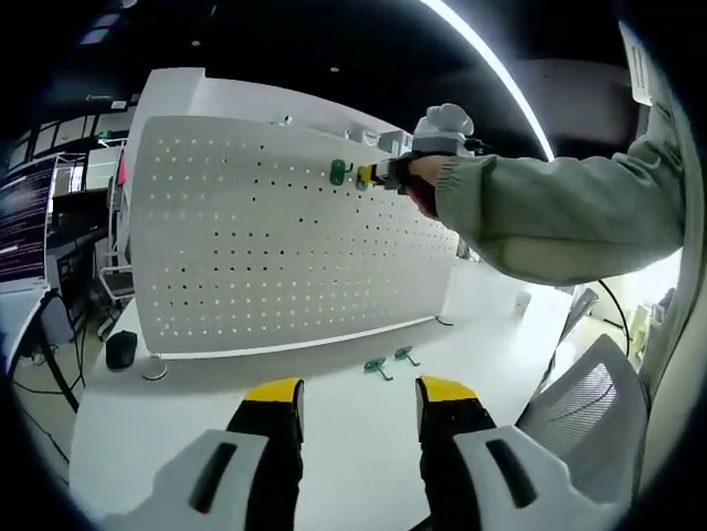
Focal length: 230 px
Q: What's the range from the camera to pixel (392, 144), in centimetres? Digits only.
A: 267.0
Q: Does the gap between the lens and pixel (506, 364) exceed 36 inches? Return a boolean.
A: False
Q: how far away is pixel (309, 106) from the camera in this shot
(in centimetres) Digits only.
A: 243.5
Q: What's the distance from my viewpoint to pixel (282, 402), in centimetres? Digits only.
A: 8.1
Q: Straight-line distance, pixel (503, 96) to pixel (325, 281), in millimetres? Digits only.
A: 3210
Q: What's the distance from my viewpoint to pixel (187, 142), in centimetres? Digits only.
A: 21.6
